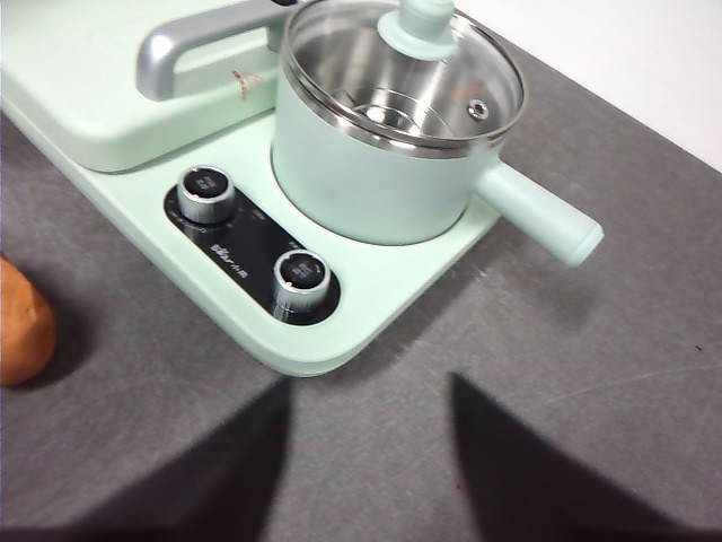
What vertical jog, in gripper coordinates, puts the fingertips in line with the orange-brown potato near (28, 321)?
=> Down 53 mm
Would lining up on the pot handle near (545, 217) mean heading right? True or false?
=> True
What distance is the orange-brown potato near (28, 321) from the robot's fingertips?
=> 238 mm
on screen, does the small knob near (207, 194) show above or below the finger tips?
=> Above
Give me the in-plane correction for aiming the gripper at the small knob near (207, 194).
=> Left 99 mm, then up 3 mm
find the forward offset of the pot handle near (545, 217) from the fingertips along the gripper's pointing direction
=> 195 mm
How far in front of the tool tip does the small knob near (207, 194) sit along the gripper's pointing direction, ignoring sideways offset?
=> 200 mm
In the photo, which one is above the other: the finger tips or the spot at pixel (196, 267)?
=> The spot at pixel (196, 267)
